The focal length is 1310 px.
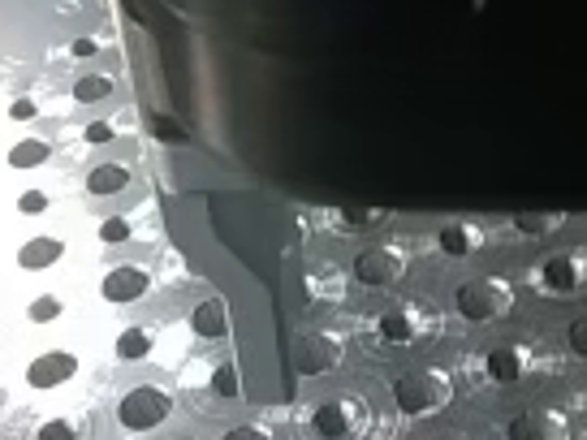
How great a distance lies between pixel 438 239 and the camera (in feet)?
0.728

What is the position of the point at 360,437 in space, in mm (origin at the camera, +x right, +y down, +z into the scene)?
(10, 33, 198)

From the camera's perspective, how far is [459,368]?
0.662 ft

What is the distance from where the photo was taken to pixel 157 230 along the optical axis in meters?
0.241

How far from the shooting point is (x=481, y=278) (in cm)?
21.4

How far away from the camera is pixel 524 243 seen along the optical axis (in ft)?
0.711

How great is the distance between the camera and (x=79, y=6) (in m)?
0.294

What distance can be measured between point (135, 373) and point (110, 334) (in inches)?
0.43

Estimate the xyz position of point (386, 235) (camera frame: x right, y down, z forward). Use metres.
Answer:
(0.016, 0.003, 0.226)

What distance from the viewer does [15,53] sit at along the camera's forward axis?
11.35 inches

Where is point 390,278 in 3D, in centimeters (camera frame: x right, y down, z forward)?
(1.6, 1.0, 21.9)

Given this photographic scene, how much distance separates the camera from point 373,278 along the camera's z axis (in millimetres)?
220

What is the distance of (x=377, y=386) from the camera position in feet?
0.669
